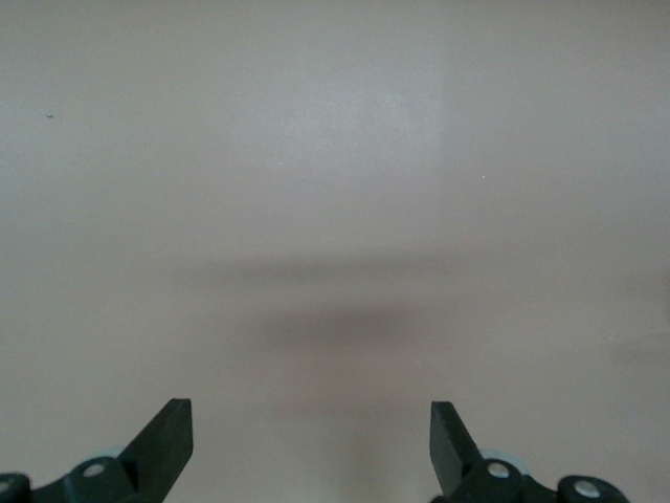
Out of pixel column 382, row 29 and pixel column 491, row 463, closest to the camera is pixel column 491, row 463.
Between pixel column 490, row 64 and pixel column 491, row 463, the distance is 54 centimeters.
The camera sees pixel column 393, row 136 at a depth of 54 centimeters.
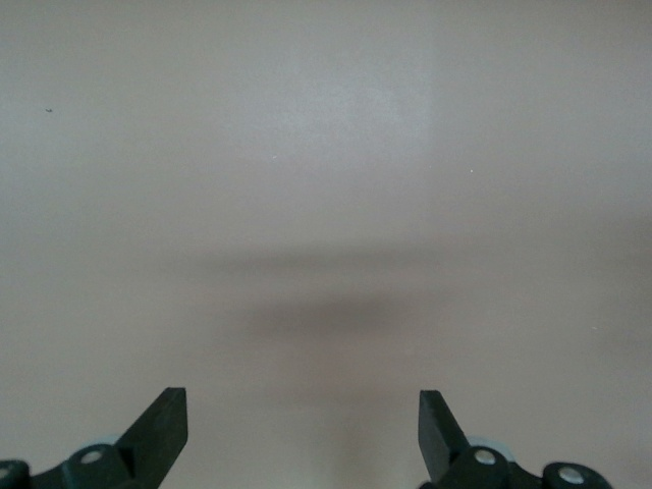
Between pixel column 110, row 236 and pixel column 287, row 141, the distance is 30 centimeters.
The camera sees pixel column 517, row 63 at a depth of 52 centimeters.
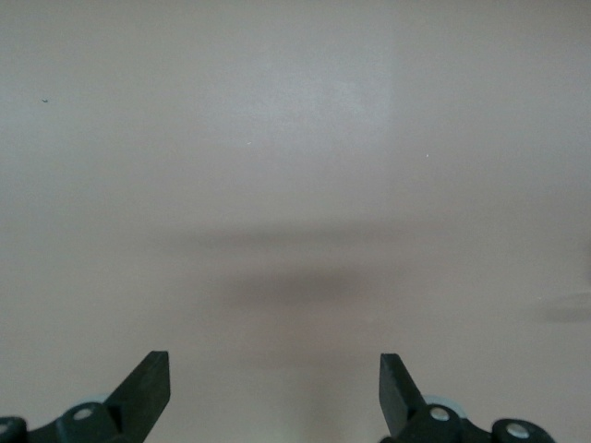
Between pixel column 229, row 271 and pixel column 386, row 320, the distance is 28 centimeters.
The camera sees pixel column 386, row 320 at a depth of 61 centimeters.
